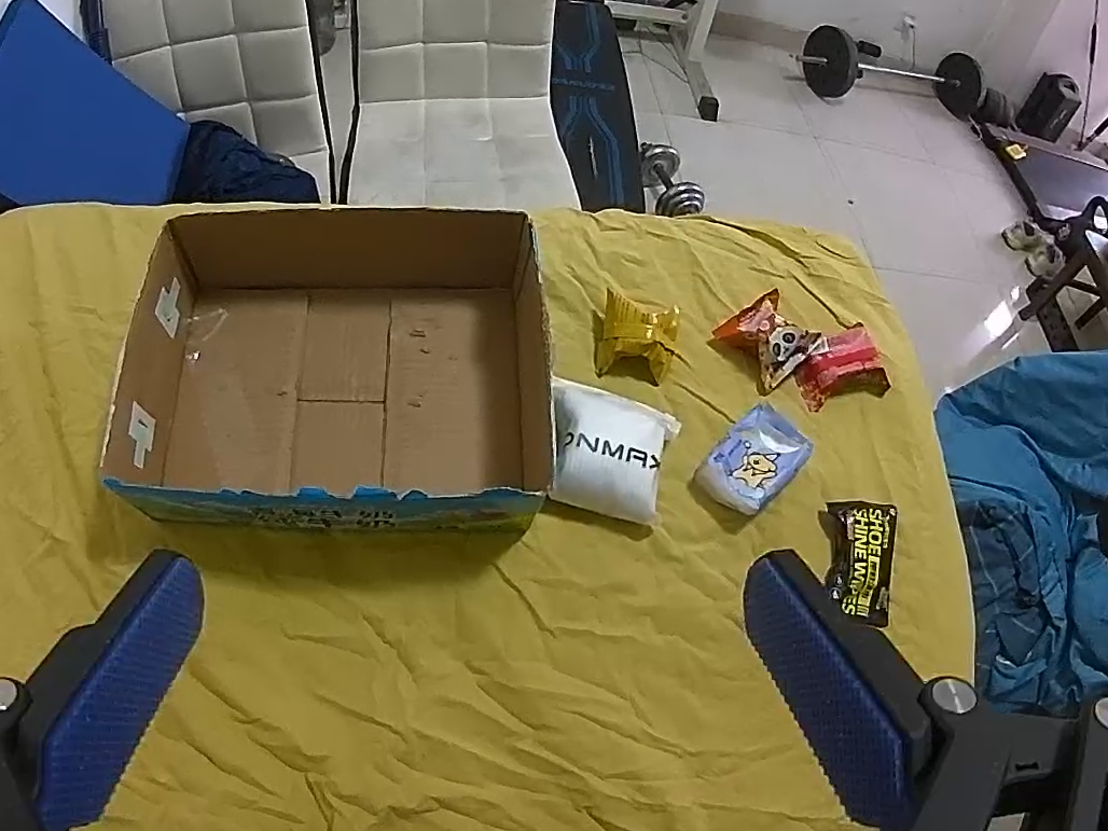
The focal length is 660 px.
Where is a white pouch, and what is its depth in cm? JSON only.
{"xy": [612, 443], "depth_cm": 51.7}
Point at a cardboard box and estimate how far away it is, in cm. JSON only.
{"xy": [313, 364], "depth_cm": 58.5}
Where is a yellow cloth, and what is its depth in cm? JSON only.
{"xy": [385, 710], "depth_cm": 44.3}
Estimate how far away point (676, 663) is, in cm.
47.4
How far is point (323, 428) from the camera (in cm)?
55.7
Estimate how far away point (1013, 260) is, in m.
1.749
